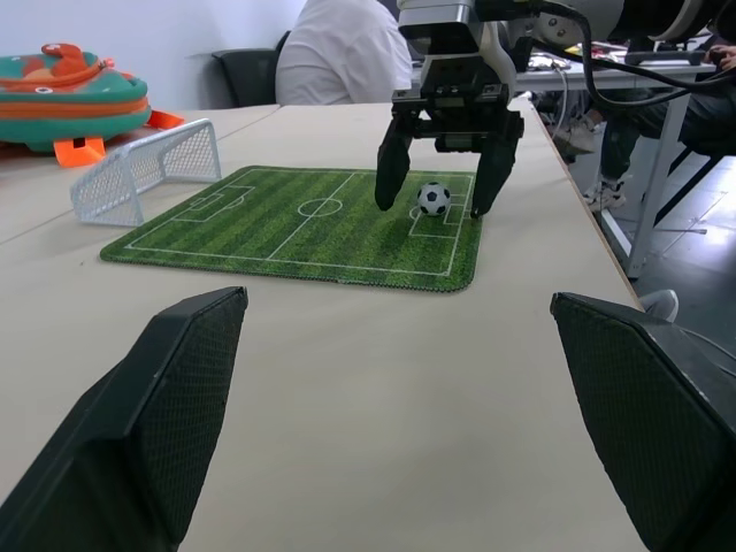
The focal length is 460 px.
(1) Depth of the point at x=582, y=289 from the viewer?
Solution: Estimated at 23.1 centimetres.
(2) Camera-to-point at x=296, y=303 range?
Solution: The camera is 23.1 centimetres from the point at x=296, y=303.
(3) I'd like the distance from the camera to the point at x=622, y=418.
Solution: The depth is 7.5 centimetres.
(4) Give an estimate of the distance between the point at x=107, y=199 and the point at x=406, y=408.
Solution: 30.9 centimetres
(5) distance the point at x=354, y=63 and the point at x=582, y=289
Solution: The distance is about 101.7 centimetres.
(6) Does the point at x=107, y=199 sit beyond the 20 centimetres mark from the camera?
Solution: yes
